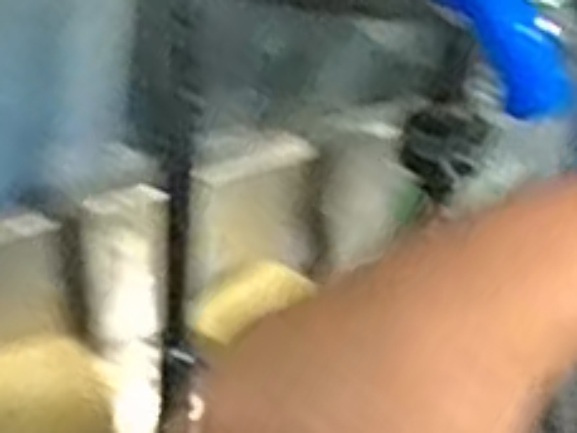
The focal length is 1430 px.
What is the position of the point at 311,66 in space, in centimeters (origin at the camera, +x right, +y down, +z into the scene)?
(1.5, -9.8, 93.4)

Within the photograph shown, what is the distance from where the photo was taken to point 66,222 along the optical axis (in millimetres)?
745

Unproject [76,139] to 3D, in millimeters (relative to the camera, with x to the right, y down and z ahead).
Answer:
(-108, -39, 729)

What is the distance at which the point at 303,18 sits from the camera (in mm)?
912

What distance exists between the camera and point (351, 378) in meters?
0.312

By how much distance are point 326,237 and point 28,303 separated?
17.8 cm

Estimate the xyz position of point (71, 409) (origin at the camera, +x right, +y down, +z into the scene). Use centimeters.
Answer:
(-11.4, 10.2, 75.5)

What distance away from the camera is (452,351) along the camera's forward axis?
30.3 cm

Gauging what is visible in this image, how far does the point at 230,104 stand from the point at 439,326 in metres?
0.656

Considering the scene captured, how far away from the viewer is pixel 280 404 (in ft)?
1.062

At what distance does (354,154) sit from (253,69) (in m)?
0.154

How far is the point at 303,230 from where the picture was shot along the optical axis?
2.708 feet

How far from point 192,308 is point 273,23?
0.249 metres

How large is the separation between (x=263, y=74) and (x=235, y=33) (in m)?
0.034

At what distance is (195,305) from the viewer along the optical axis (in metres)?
0.740

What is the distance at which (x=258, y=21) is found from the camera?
0.915 metres

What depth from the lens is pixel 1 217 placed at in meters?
0.723

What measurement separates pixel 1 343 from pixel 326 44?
11.16 inches
